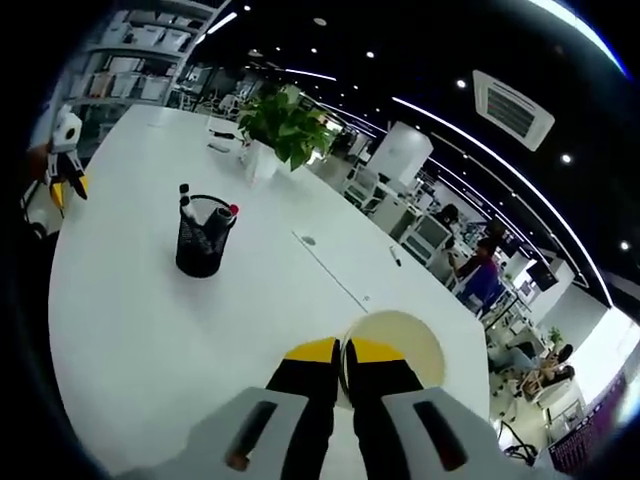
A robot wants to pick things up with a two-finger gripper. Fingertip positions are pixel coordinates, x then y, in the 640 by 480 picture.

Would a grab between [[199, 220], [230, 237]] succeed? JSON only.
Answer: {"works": true}

